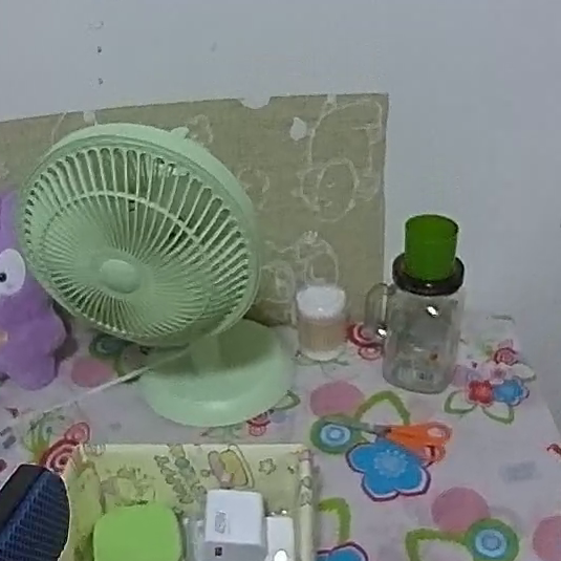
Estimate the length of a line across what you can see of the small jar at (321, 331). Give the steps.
True span ≈ 8.8 cm
Opposite edges: (321, 284), (321, 360)
Span in the image = 360 − 284 = 76 px
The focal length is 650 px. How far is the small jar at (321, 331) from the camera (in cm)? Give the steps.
Depth = focal length × true span ÷ span in the image = 650 × 8.8 ÷ 76 = 75.3 cm
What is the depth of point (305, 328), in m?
0.724
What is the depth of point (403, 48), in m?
0.633
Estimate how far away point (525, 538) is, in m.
0.522
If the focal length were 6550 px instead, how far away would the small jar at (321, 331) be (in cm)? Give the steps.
Depth = focal length × true span ÷ span in the image = 6550 × 8.8 ÷ 76 = 758.4 cm
